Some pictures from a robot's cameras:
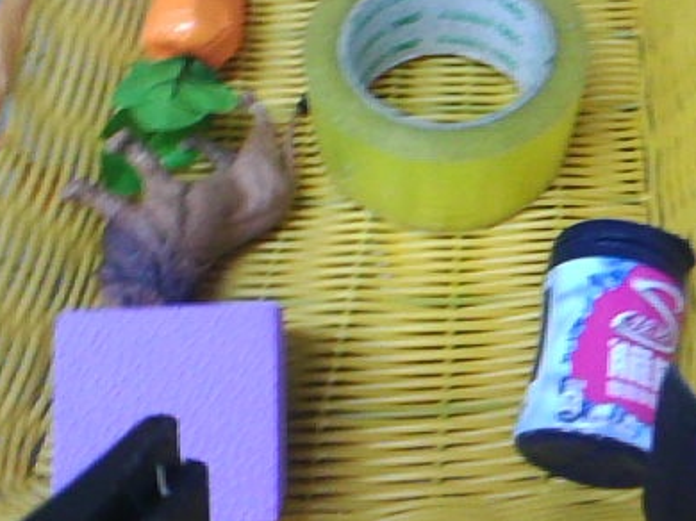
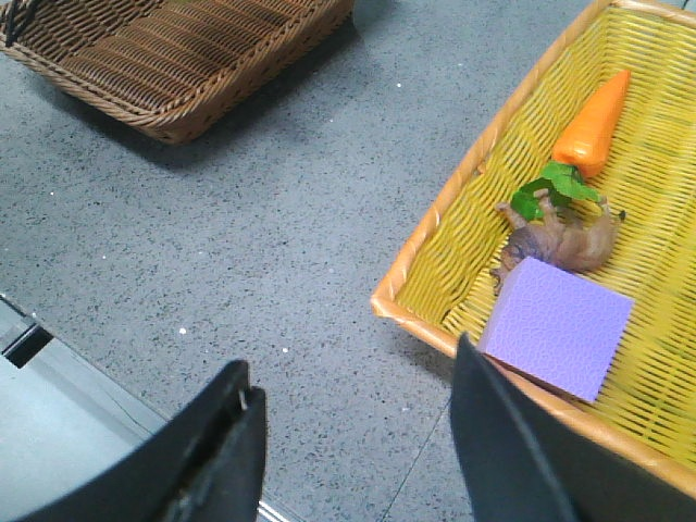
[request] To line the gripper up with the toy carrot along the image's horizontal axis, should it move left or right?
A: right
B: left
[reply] A: right
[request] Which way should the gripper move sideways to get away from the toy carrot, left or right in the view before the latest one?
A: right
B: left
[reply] A: right
